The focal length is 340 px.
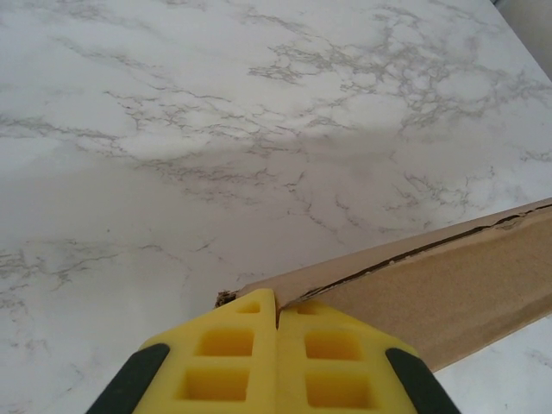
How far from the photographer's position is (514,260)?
151 millimetres

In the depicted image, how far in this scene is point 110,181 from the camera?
28.8 centimetres

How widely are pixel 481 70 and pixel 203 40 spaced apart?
0.440m

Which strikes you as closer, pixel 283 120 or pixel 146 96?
pixel 146 96

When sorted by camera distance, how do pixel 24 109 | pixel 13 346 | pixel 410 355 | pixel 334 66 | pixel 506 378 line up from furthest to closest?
pixel 334 66, pixel 506 378, pixel 24 109, pixel 13 346, pixel 410 355

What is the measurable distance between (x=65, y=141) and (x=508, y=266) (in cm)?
33.0

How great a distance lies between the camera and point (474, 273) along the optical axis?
0.460 feet

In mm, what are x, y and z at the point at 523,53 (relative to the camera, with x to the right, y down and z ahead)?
(446, -272, 599)

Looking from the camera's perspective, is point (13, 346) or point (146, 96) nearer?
point (13, 346)

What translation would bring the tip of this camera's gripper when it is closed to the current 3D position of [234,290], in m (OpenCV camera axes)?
(-0.035, 0.040, 0.184)

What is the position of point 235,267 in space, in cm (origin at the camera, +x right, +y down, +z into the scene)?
(-3.3, 5.3, 28.7)

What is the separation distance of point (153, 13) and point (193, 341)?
0.421 m

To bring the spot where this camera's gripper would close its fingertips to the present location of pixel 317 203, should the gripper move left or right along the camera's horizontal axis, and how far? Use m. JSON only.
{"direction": "right", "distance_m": 0.042}

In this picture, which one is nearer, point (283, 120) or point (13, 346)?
point (13, 346)

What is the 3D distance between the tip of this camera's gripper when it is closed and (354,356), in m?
0.032

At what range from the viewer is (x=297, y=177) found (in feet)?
1.131

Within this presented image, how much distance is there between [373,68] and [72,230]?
0.407 meters

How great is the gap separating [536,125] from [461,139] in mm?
169

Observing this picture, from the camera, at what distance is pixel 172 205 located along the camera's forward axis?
29.4cm

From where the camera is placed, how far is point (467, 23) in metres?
0.585

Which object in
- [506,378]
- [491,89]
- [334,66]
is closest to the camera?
[506,378]

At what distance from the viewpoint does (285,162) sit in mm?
348

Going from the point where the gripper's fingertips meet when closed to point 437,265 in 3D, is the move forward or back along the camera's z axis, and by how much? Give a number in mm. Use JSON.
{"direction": "forward", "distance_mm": 36}

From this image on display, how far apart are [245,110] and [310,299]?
0.998 ft

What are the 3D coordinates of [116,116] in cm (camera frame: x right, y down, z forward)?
(-14.8, -8.3, 31.5)

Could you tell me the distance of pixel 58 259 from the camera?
0.824 feet

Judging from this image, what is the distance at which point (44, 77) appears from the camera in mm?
311
